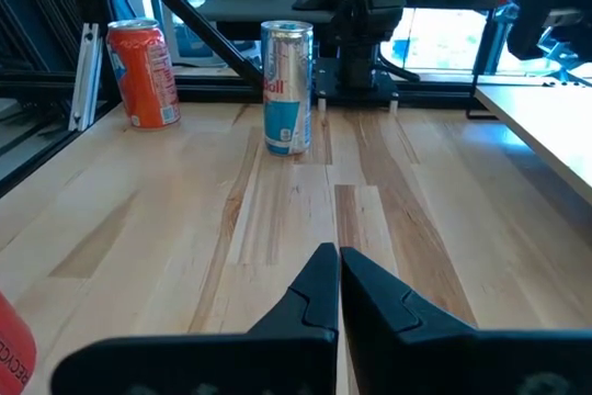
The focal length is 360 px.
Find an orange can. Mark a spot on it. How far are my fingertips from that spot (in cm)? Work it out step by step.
Where the fingertips would meet: at (345, 259), depth: about 10.9 cm
Orange can: at (143, 71), depth: about 40.8 cm
Ahead = object depth - fingertip depth = 40.8 - 10.9 = 29.9 cm
Right of the fingertips: about -20.5 cm
Down from the fingertips: about -16.4 cm
Straight-line distance = sqrt(ahead^2 + right^2 + down^2) = sqrt(29.9^2 + (-20.5)^2 + (-16.4)^2) = 39.8 cm
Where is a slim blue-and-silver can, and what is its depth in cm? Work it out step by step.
Location: (286, 85)
Edges: (287, 21), (287, 154)
Apparent size = 154 - 21 = 133 px
Real size: about 13.6 cm
Distance = focal length * real size / apparent size = 360 * 13.6 / 133 = 36.8 cm
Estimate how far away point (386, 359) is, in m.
0.06
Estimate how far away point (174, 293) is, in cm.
24.7
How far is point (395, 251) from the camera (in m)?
0.29
